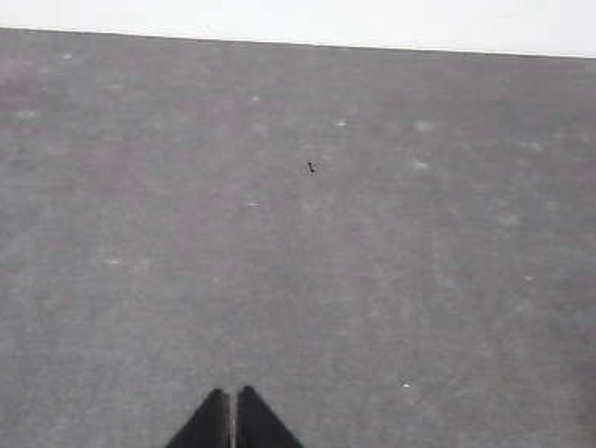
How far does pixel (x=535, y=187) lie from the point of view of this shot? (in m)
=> About 0.494 metres.
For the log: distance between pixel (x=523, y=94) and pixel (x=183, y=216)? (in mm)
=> ~366 millimetres
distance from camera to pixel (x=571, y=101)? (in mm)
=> 644 millimetres, roughly.
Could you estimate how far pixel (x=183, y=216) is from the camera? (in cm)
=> About 41.6 centimetres.
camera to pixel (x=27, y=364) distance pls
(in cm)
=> 29.6 centimetres.
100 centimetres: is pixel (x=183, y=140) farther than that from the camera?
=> No.
